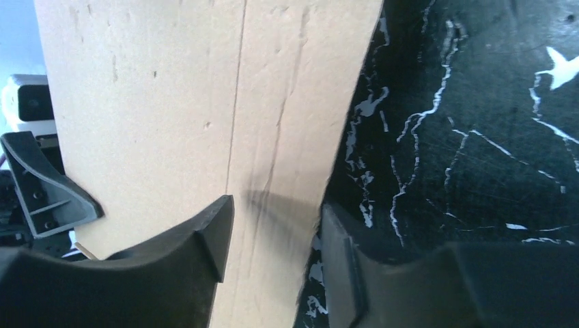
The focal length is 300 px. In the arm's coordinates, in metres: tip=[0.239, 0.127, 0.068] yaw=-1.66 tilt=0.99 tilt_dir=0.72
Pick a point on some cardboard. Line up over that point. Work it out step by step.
Cardboard: at (201, 87)
Where the gripper would land: (274, 202)
Gap right in the picture ≈ -0.035 m
Gap up in the picture ≈ 0.057 m
Picture right, in the arm's axes = (cos(yaw), sin(yaw)) = (cos(-1.66), sin(-1.66)) = (-0.089, -0.996)
Picture up, in the arm's axes = (-sin(yaw), cos(yaw)) = (0.996, -0.089)
Move = gap right × picture right + gap up × picture up = -0.035 × (-0.089, -0.996) + 0.057 × (0.996, -0.089) = (0.060, 0.030) m
Goal = tip + move = (0.239, 0.127) + (0.060, 0.030) = (0.299, 0.157) m
Length of the move = √(0.060² + 0.030²) = 0.067 m
Lined up before moving (within 0.02 m)? 0.067 ≥ 0.02, so no
